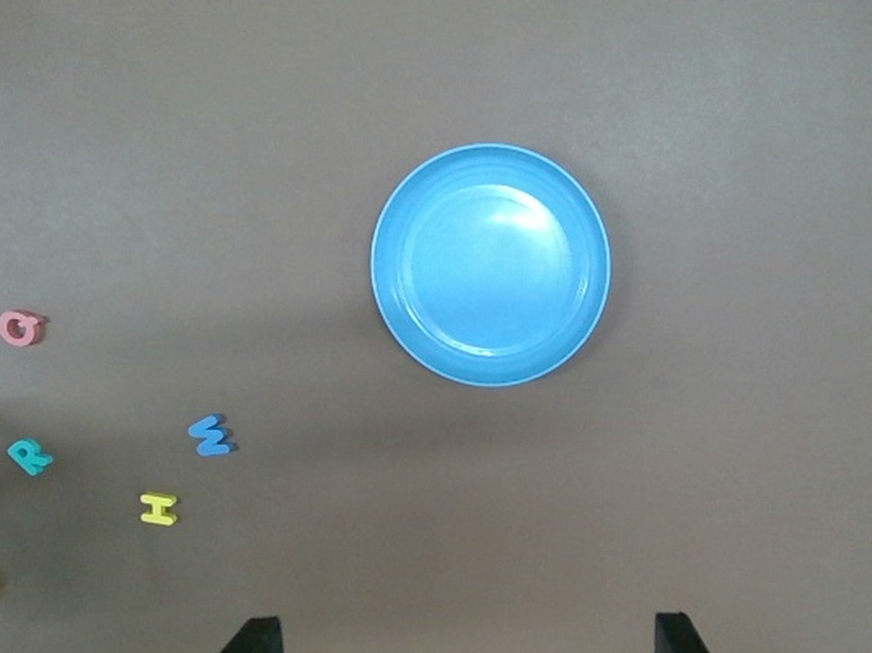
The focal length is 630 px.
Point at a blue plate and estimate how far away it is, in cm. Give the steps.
Location: (493, 248)
Endpoints: (491, 144), (491, 385)
Size in the image = 385 − 144 = 241 px
Real size ≈ 19.6 cm
Distance = focal length × real size ÷ size in the image = 630 × 19.6 ÷ 241 = 51.2 cm
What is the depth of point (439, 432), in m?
0.584
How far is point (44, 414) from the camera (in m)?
0.600
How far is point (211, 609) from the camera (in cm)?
65.0
